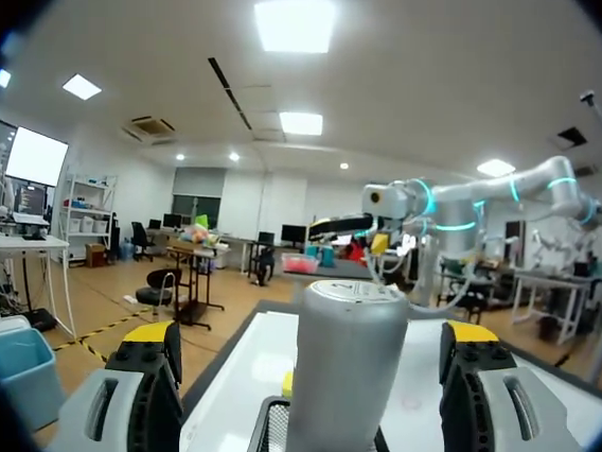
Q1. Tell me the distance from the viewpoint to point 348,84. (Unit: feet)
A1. 6.7 feet

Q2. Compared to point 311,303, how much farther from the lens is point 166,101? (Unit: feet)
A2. 7.5 feet

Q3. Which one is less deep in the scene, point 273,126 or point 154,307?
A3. point 154,307

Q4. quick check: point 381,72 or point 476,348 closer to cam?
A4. point 476,348

